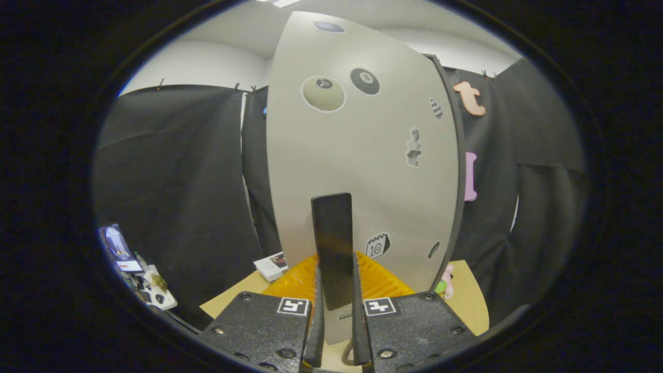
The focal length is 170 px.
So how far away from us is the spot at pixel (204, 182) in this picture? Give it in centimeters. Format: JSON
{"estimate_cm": 68.2}
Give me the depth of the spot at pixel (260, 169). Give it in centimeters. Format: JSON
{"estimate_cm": 90.3}
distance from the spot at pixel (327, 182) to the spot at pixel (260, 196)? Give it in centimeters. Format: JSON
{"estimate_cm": 92.7}
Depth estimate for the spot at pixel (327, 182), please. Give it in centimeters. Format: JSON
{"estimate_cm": 11.9}
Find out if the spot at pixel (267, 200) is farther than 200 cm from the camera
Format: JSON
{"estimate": false}
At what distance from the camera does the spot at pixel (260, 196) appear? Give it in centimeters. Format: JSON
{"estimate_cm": 93.3}
